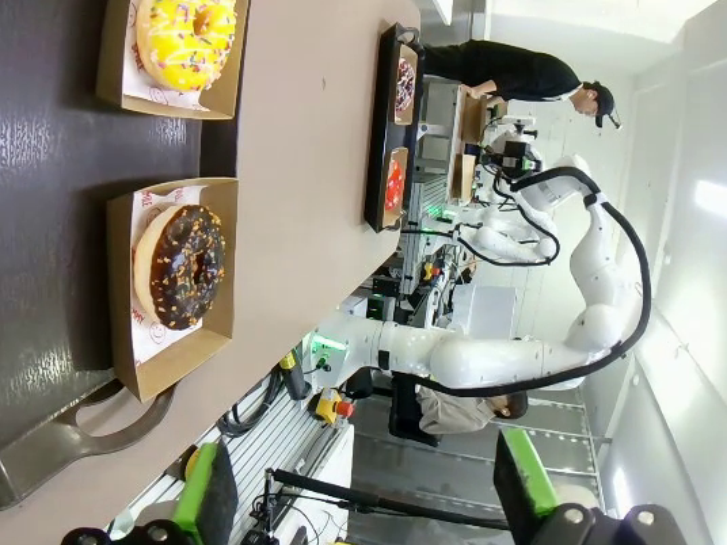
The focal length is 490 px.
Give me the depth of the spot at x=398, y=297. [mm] 2768 mm
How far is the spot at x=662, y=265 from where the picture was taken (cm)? 332.8 cm
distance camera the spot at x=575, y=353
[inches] 38.7 in
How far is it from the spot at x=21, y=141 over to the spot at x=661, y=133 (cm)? 436.5 cm
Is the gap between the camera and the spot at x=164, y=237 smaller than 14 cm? No
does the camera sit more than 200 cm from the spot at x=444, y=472 Yes
